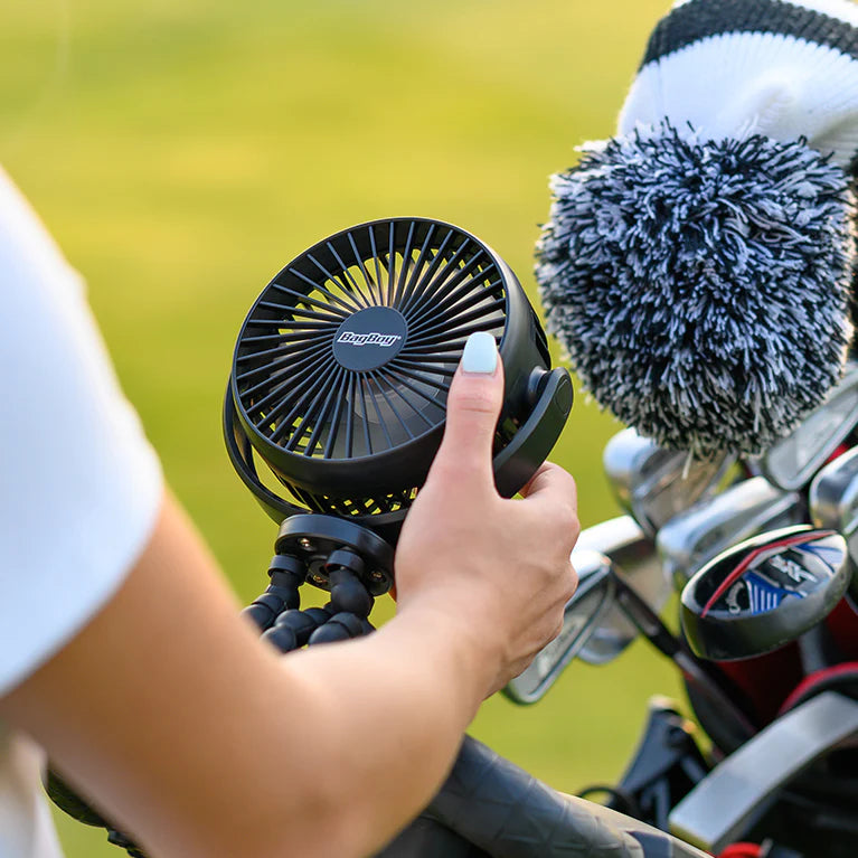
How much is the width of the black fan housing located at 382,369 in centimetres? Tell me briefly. Roughly 11.9 cm.
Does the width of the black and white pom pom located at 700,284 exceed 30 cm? nope
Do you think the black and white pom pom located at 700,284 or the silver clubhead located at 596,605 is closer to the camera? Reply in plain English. The black and white pom pom, by the look of it.
